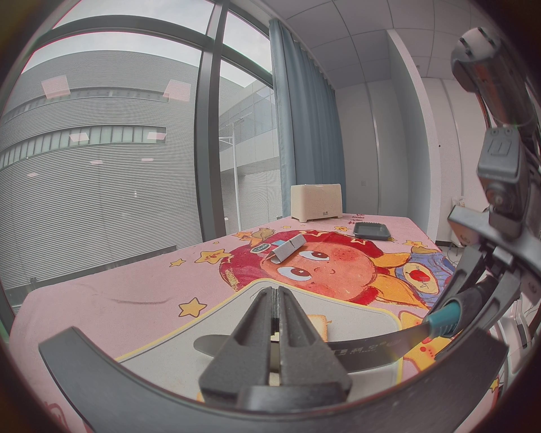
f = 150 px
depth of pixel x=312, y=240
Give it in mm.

I'd estimate 388 mm.

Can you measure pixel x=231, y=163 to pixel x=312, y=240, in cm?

Straight line: 80.7 cm.

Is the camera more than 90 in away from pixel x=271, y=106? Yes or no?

No.

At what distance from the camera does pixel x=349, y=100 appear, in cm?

Estimated at 206.7 cm.

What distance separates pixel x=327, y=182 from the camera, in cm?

Close to 172.3 cm.

